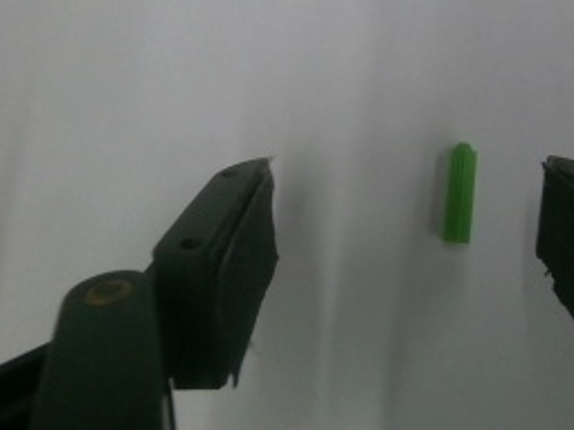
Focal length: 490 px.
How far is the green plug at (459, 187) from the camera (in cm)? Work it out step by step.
True size: about 2.5 cm
Edge pixels: (456, 241), (463, 142)
Apparent size = sqrt((463 - 456)^2 + (241 - 142)^2) = 99 px
Distance from the camera = focal length * true size / apparent size = 490 * 2.5 / 99 = 12.4 cm
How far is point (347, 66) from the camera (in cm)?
12.9
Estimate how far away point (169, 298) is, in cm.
6.5
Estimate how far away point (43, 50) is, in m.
0.122
